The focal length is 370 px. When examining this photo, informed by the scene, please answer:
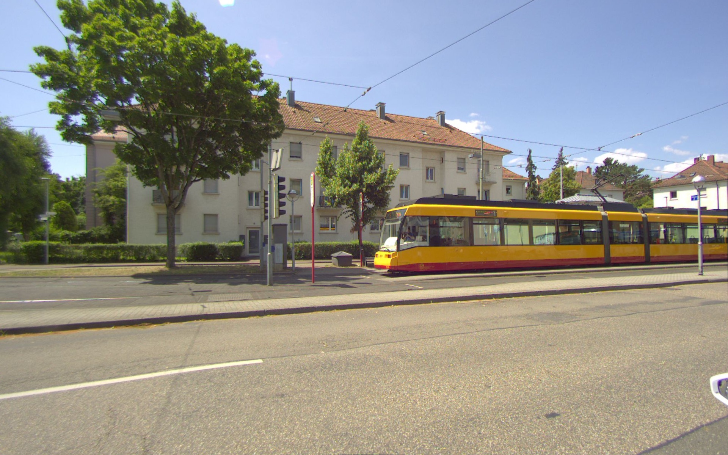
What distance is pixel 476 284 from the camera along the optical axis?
1088 centimetres

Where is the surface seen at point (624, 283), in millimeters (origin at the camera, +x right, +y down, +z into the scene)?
(7817, 1551, 11340)

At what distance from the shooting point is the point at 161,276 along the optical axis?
565 inches

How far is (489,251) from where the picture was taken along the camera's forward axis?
17.0m

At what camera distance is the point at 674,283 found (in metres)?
11.9

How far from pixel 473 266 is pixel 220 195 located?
20.0 m

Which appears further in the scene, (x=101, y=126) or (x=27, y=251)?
(x=27, y=251)

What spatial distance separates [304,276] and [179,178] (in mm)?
7382

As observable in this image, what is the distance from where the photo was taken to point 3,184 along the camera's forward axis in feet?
72.8

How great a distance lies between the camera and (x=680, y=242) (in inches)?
908

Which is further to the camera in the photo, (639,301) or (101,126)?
(101,126)

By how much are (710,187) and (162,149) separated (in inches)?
2964

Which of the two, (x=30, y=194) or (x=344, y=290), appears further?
(x=30, y=194)

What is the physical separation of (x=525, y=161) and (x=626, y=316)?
53924mm

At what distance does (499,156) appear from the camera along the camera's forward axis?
39.4 meters

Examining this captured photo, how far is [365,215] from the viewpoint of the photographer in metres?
21.0

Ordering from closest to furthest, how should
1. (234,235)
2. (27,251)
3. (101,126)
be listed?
(101,126), (27,251), (234,235)

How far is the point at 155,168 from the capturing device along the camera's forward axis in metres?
16.4

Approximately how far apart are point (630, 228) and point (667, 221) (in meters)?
8.02

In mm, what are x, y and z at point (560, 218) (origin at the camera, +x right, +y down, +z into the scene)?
(11608, -678, 22335)

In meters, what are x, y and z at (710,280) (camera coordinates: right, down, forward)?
(11.39, 1.60, 12.36)

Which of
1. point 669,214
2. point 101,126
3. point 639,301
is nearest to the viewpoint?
point 639,301

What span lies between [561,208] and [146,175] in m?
19.7
